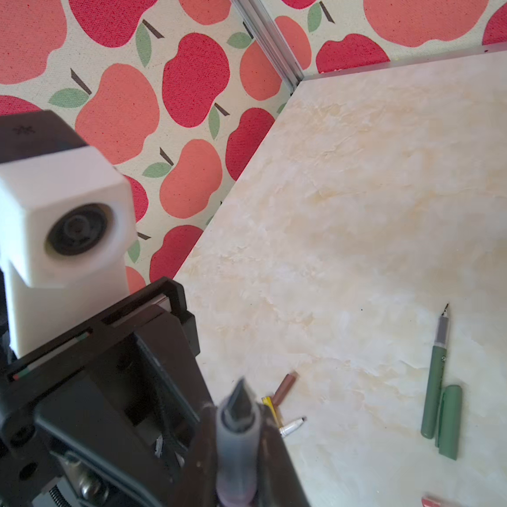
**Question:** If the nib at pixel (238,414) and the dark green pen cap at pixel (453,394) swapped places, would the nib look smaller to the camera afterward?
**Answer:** yes

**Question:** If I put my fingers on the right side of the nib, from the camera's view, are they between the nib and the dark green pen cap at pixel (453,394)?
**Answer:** yes

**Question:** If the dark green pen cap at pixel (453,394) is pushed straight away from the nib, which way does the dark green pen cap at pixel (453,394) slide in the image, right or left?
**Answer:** right

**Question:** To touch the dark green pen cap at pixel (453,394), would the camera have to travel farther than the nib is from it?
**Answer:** yes

